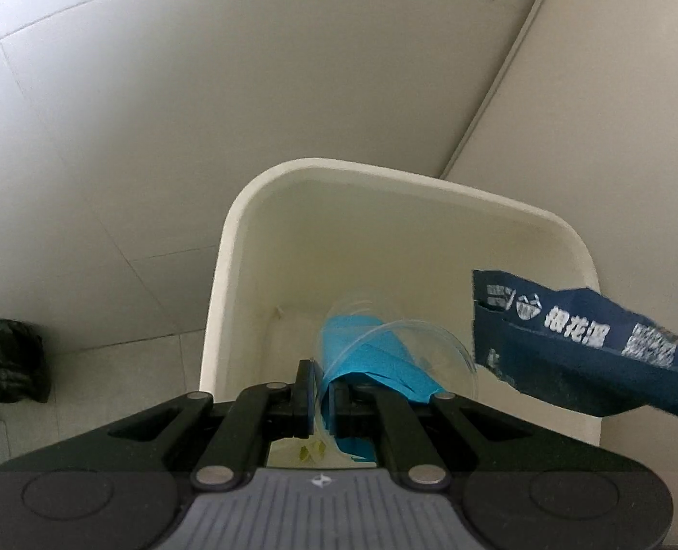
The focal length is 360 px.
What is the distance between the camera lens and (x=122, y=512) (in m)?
0.04

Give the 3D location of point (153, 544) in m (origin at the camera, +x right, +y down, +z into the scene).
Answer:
(-0.028, 0.042, 0.037)

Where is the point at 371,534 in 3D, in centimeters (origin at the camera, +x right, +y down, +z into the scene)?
(0.6, 4.1, 4.5)

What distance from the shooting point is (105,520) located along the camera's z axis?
0.04 meters

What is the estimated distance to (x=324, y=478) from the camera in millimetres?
58

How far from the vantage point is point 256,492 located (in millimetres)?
54

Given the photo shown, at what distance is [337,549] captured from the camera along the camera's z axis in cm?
4.2

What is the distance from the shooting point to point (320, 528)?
46mm

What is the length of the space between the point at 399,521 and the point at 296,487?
0.02 metres

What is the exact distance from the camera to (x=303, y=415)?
0.283ft

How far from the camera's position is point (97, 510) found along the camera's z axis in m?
0.04

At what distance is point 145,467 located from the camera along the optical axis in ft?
0.18

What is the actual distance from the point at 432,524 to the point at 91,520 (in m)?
0.06

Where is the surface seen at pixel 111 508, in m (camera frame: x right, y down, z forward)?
(-0.039, 0.040, 0.042)

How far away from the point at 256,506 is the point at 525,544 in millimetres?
45
